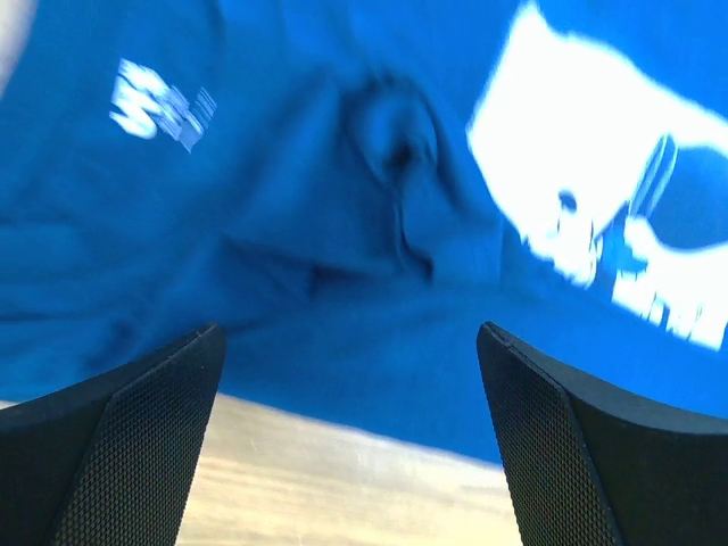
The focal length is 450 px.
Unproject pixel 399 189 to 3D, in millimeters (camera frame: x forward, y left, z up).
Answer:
(191, -14, 38)

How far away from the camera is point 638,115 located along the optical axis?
0.694 feet

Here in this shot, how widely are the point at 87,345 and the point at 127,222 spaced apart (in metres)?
0.053

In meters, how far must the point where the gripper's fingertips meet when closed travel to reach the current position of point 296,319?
0.053

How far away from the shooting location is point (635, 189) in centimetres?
21.7

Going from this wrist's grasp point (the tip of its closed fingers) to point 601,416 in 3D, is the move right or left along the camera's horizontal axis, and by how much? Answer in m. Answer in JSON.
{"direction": "right", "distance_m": 0.045}

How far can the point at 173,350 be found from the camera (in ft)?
0.392

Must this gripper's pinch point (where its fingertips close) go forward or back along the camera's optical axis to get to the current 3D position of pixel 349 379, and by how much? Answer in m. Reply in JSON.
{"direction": "forward", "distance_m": 0.056}

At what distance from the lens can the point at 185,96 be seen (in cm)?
17.2

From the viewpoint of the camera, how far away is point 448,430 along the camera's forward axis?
223mm

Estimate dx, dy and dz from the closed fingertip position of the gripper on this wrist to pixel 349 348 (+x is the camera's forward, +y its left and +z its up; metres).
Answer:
(0.054, 0.001, -0.013)

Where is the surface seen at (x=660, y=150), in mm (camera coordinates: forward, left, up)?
(216, -144, 63)

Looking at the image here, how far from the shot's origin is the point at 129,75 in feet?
0.544

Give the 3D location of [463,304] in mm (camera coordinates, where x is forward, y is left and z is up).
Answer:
(210, -45, -12)

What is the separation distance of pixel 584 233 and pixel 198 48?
7.45 inches

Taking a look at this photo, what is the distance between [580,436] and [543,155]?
0.159 meters

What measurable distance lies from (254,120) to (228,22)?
37mm

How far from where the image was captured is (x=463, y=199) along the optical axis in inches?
7.68

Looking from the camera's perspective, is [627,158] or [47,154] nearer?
[47,154]

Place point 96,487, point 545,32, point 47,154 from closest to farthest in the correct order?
1. point 96,487
2. point 47,154
3. point 545,32

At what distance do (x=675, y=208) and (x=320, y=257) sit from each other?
0.182 metres

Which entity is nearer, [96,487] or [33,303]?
[96,487]

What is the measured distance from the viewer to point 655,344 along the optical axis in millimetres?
239

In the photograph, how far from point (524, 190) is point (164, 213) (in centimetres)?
15.8

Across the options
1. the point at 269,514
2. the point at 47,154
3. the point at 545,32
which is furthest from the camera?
the point at 269,514

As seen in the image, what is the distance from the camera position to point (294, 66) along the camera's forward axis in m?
0.177
